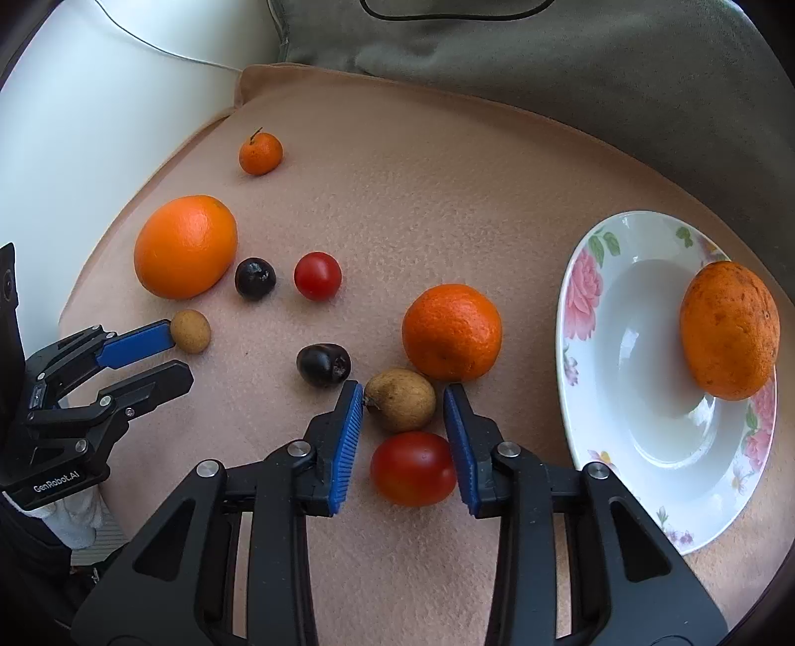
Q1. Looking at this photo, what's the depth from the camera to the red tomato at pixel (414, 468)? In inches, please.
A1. Its depth is about 3.8 inches.

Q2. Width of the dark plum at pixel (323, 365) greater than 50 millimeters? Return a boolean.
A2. false

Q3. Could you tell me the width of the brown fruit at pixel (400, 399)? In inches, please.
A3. Roughly 1.0 inches.

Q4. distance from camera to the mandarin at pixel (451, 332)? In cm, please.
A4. Somewhere near 10.9 centimeters.

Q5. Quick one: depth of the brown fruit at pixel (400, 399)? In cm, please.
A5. It's 11.2 centimeters away.

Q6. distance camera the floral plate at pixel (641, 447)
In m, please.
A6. I'd say 0.099 meters.

